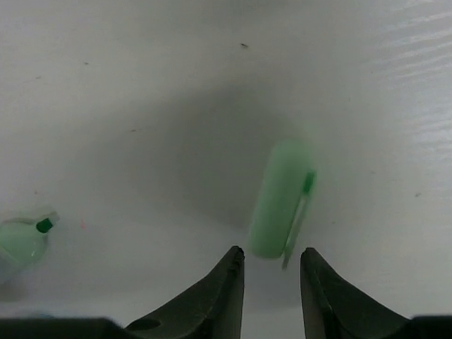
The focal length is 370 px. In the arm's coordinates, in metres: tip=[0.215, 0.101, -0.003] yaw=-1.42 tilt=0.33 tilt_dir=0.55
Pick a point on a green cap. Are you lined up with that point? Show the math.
Green cap: pixel (280, 210)
Spot straight below the gripper: (276, 234)
Error right in the picture ≈ 0.002 m
Error up in the picture ≈ 0.013 m
Picture right, in the arm's axes = (cos(yaw), sin(yaw)) = (cos(-1.42), sin(-1.42)) = (0.150, -0.989)
Picture up, in the arm's axes = (-sin(yaw), cos(yaw)) = (0.989, 0.150)
Move = error right × picture right + error up × picture up = 0.002 × (0.150, -0.989) + 0.013 × (0.989, 0.150) = (0.013, 0.000) m
Target = tip + move = (0.215, 0.101) + (0.013, 0.000) = (0.228, 0.101) m
Distance to move = √(0.013² + 0.000²) = 0.013 m
Lined up (within 0.02 m)? 0.013 < 0.02, so yes
